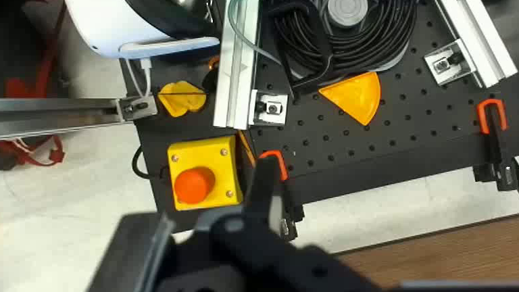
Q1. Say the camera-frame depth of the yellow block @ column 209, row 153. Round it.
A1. ~57 centimeters

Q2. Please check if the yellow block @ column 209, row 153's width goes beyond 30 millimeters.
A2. yes

